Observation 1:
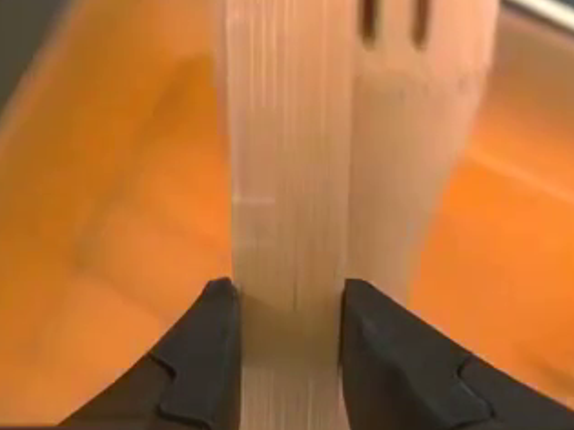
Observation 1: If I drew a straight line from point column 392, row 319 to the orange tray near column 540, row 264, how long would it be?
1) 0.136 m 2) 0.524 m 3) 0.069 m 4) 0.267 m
1)

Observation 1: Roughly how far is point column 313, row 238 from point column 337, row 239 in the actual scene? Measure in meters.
0.004 m

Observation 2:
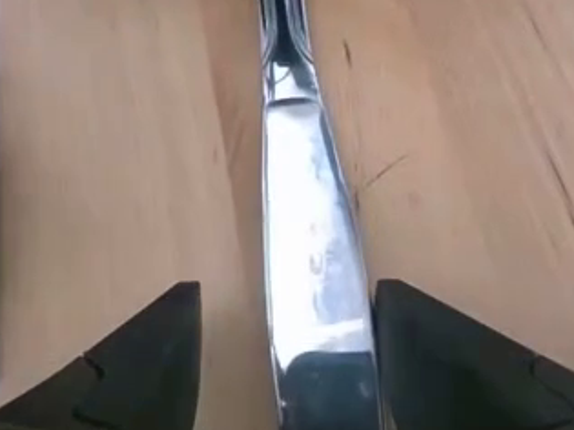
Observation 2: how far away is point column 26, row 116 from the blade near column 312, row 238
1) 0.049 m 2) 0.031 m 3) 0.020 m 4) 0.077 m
4)

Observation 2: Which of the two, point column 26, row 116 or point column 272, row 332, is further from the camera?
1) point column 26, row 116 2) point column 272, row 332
1)

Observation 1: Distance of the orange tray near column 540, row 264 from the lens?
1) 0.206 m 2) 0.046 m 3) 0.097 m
1)

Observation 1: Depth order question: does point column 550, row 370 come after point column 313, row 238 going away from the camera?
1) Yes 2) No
1)

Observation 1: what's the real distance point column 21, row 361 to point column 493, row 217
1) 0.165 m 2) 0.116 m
1)

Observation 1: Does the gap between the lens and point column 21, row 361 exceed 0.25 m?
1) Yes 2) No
2)

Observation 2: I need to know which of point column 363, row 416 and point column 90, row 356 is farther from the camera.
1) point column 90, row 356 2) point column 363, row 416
2)

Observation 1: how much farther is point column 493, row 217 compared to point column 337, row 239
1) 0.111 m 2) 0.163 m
1)

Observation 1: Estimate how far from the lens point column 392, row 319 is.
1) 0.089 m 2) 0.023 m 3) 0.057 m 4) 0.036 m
1)

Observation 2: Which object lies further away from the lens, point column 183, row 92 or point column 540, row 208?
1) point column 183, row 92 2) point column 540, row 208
1)

